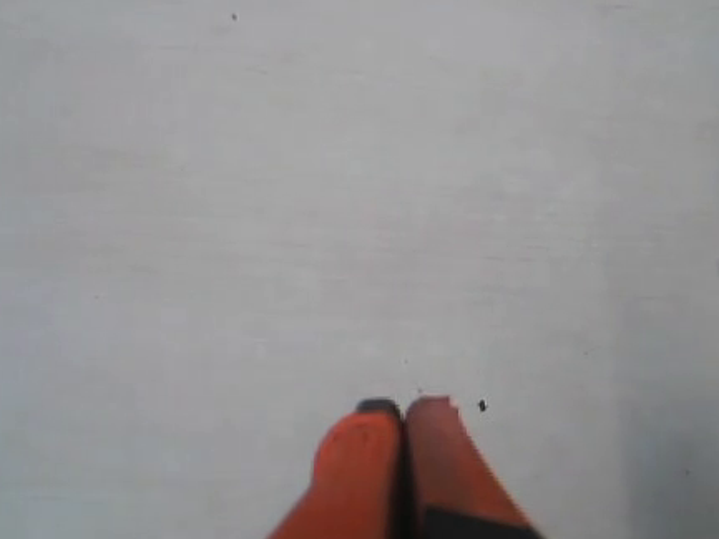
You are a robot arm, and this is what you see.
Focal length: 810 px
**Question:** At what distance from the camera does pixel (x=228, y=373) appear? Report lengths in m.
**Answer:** 0.291 metres

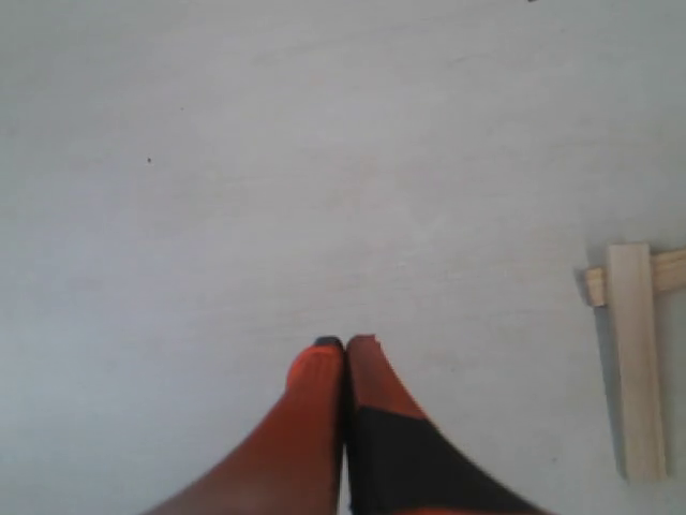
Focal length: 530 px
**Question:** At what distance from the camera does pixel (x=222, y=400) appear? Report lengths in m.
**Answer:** 0.265 metres

